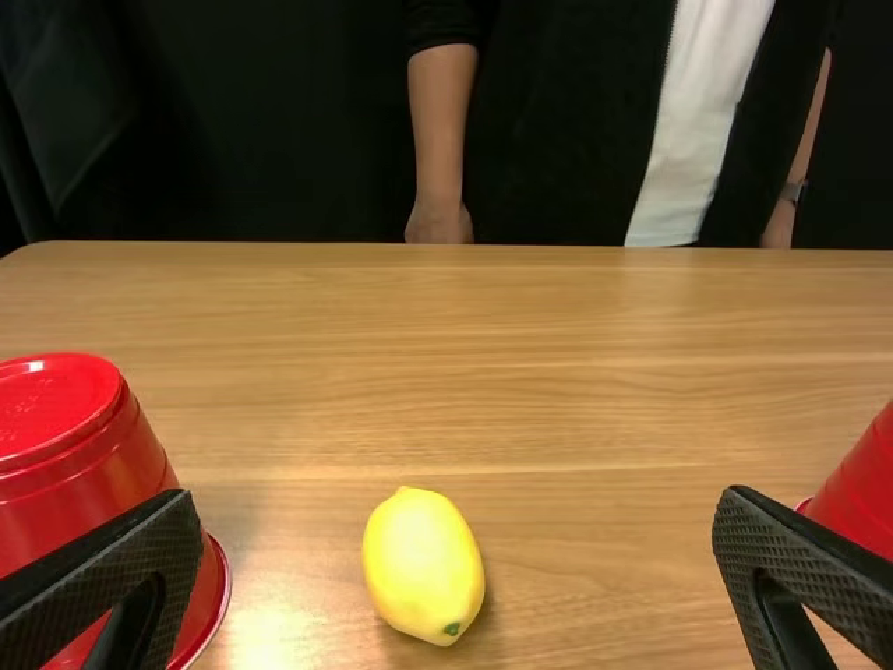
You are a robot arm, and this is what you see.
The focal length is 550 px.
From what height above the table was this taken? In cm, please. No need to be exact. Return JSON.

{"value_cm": 23}

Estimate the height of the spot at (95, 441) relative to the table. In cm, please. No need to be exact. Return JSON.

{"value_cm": 10}

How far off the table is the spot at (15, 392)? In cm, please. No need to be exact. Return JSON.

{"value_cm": 11}

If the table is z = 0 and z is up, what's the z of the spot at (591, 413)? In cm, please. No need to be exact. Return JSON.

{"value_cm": 0}

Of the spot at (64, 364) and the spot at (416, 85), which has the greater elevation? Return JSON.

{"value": "spot at (416, 85)"}

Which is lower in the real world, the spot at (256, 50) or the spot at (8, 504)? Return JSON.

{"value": "spot at (8, 504)"}

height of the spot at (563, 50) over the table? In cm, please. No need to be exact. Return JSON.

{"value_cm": 20}

